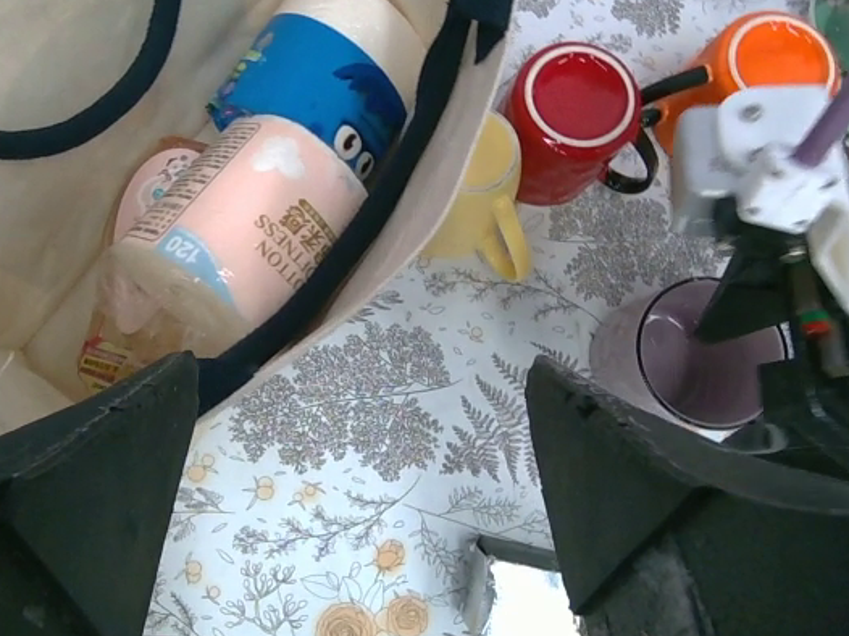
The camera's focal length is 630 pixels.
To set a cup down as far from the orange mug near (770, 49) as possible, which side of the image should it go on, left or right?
Left.
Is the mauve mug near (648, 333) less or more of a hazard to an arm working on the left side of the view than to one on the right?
Less.
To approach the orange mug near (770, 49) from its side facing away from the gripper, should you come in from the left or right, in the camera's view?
Right.
